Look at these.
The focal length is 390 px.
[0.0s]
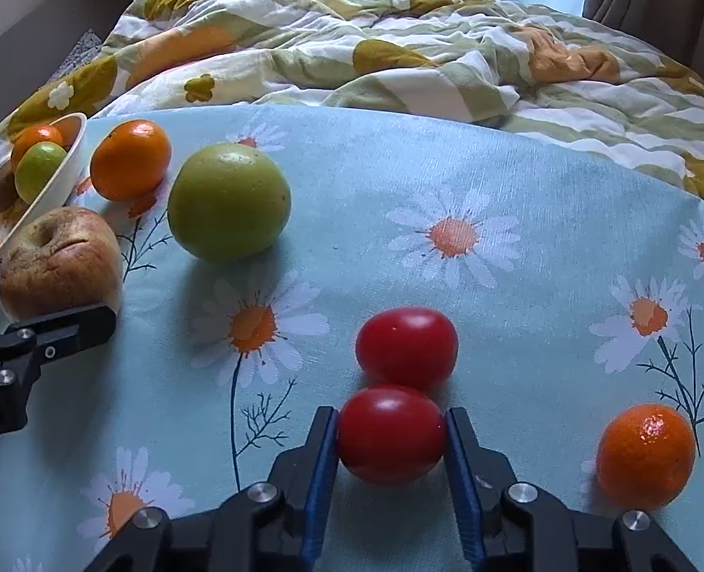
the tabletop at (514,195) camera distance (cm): 18.1
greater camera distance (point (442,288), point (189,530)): point (442,288)
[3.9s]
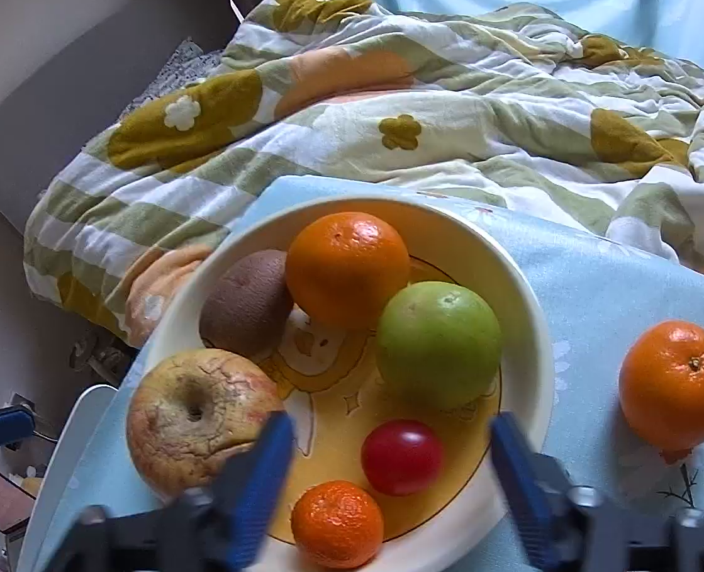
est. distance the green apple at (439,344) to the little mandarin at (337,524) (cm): 7.6
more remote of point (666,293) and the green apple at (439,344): point (666,293)
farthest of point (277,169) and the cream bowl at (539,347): point (277,169)
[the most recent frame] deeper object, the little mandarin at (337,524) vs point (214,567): little mandarin at (337,524)
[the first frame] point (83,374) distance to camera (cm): 16.3
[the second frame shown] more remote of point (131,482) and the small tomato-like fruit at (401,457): point (131,482)
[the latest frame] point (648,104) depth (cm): 53.7
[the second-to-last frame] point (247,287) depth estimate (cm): 17.3
